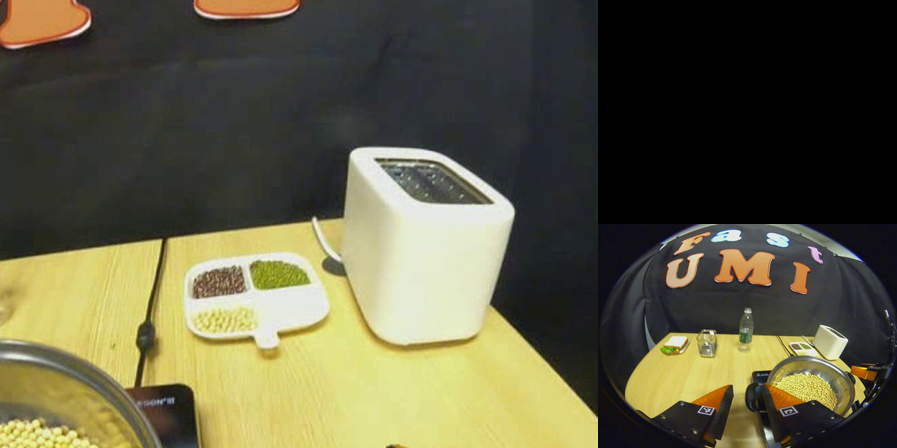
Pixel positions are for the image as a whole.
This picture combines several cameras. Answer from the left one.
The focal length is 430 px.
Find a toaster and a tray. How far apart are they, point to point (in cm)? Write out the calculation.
Toaster: pixel (425, 242), depth ≈ 34.1 cm
Tray: pixel (255, 296), depth ≈ 47.5 cm
Difference in the image plane ≈ 15.8 cm
Depth difference = 47.5 - 34.1 = 13.4 cm
Distance = sqrt(difference in the image plane^2 + depth difference^2) = sqrt(15.8^2 + 13.4^2) = 20.7 cm
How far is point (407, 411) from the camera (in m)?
0.34
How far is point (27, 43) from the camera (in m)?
0.49
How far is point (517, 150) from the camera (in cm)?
75.3
